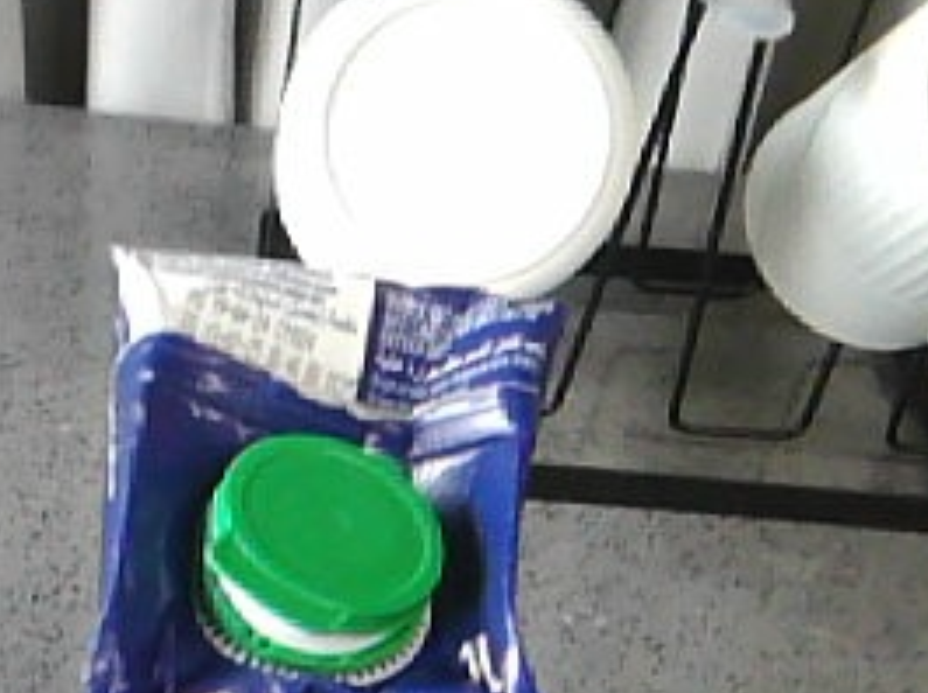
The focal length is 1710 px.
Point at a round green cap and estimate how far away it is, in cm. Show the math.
Position in the image: (323, 540)
Edge pixels: (208, 518), (431, 592)
Span in the image = √((431 - 208)² + (592 - 518)²) = 235 px
Real span ≈ 2.9 cm
Distance from the camera = focal length · real span / span in the image = 1710 · 2.9 / 235 = 21.1 cm
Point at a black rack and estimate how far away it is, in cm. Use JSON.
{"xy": [695, 400], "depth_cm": 55.9}
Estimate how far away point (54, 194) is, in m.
0.612
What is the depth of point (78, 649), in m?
0.451
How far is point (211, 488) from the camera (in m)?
0.225
